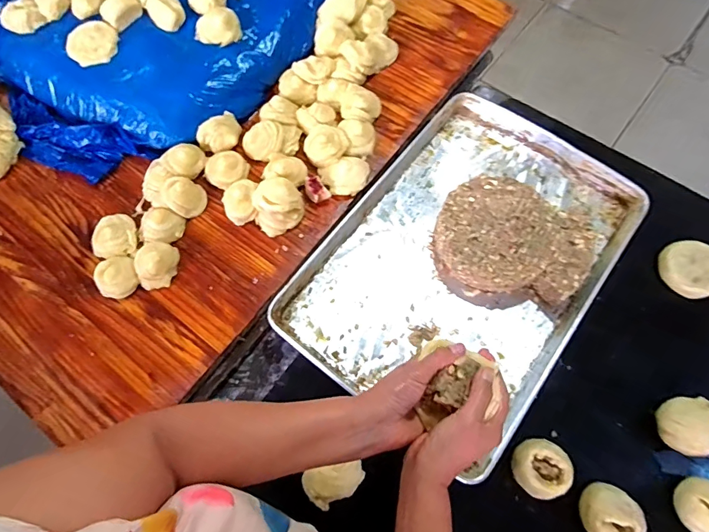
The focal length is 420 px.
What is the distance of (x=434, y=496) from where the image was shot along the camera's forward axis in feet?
1.318

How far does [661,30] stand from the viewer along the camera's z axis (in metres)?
2.010

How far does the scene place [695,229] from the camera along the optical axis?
858 millimetres

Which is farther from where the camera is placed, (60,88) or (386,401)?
(60,88)

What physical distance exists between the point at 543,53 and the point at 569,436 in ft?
5.995

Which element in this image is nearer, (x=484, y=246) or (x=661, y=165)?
(x=484, y=246)

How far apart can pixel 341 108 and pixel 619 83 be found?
1662 millimetres

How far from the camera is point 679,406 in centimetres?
65.5

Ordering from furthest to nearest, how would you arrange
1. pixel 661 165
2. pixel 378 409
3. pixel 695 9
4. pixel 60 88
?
pixel 695 9, pixel 661 165, pixel 60 88, pixel 378 409

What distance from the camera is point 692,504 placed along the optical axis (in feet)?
2.005

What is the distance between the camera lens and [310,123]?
2.670ft

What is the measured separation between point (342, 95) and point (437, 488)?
2.291ft

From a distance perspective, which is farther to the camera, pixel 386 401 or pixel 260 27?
pixel 260 27

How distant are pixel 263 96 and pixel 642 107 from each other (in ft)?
5.754

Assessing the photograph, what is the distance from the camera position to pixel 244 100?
2.733ft

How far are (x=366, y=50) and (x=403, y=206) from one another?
329mm

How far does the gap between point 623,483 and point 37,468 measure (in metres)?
0.749

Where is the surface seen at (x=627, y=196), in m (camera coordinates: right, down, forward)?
(0.494, -0.125, 0.806)

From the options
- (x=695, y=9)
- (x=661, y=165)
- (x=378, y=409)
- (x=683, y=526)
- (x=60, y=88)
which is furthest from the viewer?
(x=695, y=9)

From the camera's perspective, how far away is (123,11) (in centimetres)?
80.8

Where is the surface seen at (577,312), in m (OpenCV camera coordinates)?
(0.356, 0.076, 0.706)

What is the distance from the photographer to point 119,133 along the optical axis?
2.580 ft

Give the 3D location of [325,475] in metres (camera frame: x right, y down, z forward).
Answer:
(-0.045, 0.315, 0.628)
